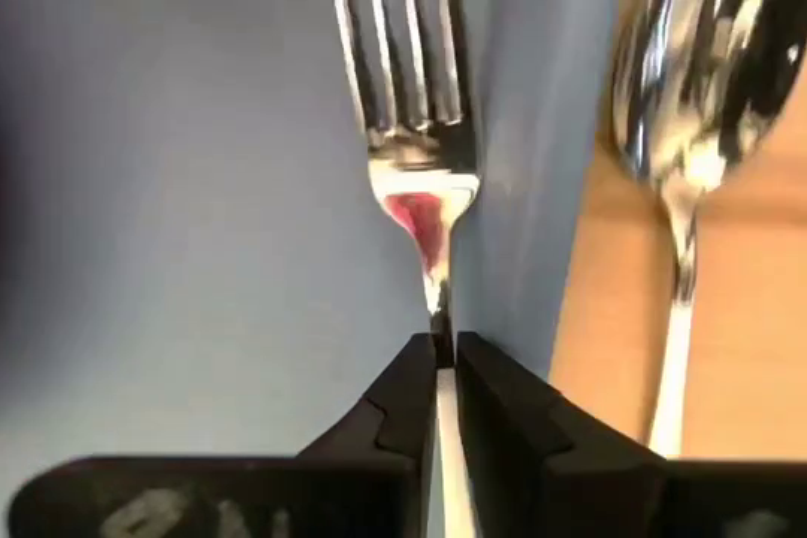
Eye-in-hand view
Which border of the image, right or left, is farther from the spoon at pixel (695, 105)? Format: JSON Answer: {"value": "left"}
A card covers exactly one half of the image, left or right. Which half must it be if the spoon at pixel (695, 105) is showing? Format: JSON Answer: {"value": "left"}
